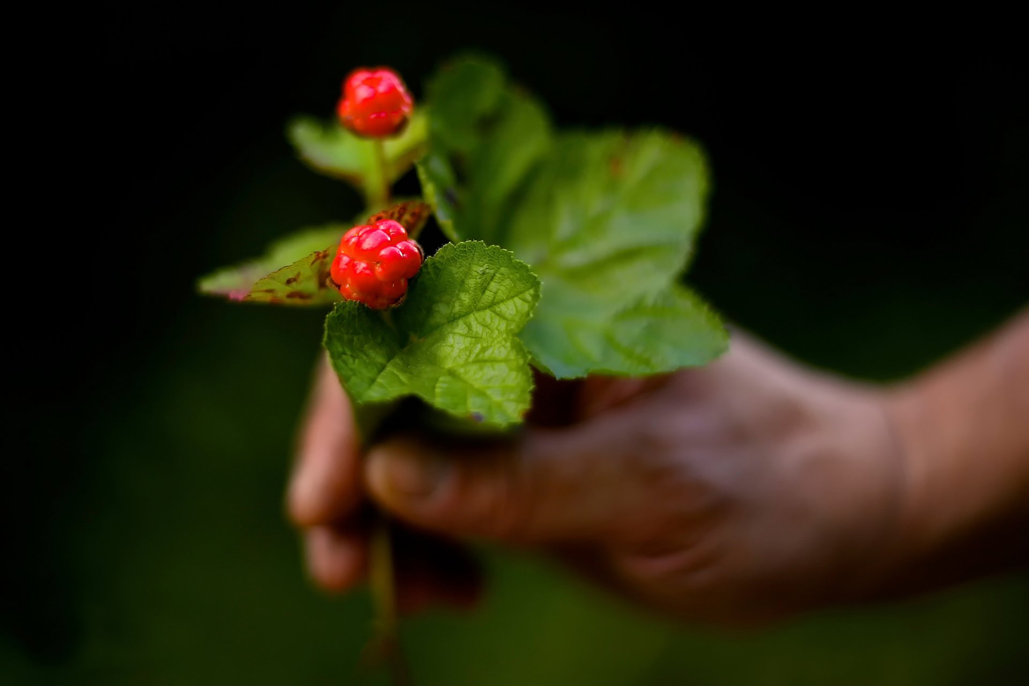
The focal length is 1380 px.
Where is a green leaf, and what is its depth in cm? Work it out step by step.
Location: (614, 255)
Edges: (612, 133), (617, 372)
Size in pixels = √((617 − 612)² + (372 − 133)²) = 239 px
Actual size ≈ 4.9 cm
Distance = focal length × actual size ÷ size in pixels = 1380 × 4.9 ÷ 239 = 28.3 cm
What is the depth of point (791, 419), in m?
0.354
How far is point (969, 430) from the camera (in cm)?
38.6
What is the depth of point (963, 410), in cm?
39.0
